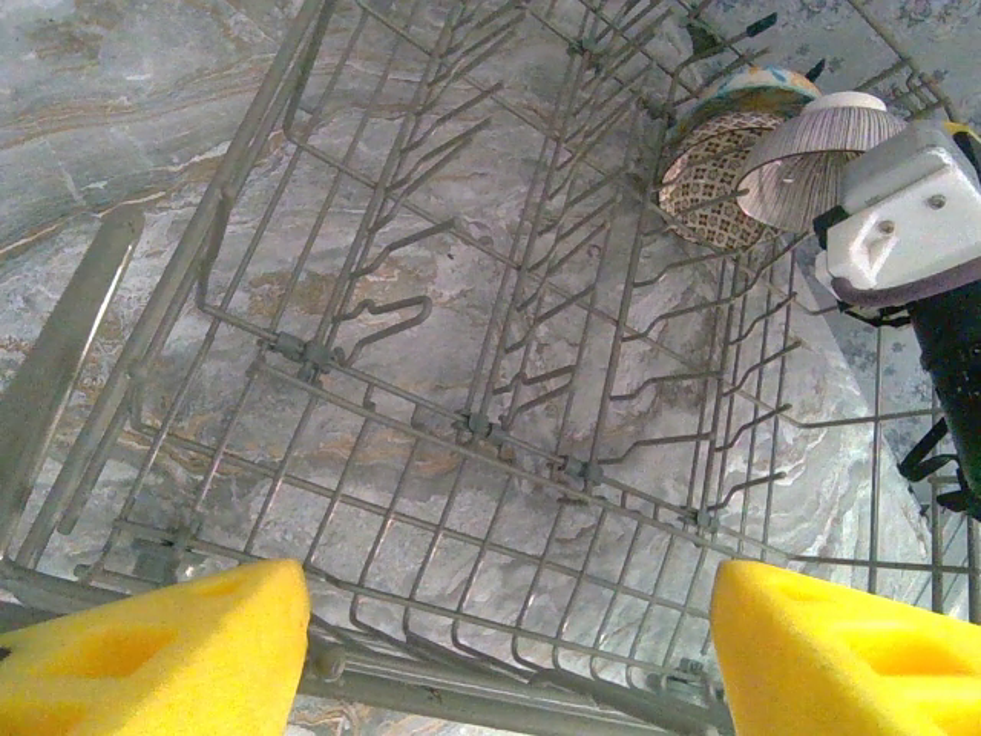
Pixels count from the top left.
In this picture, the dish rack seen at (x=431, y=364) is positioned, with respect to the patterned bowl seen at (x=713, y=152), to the left.
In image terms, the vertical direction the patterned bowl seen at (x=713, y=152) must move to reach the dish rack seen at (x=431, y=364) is down.
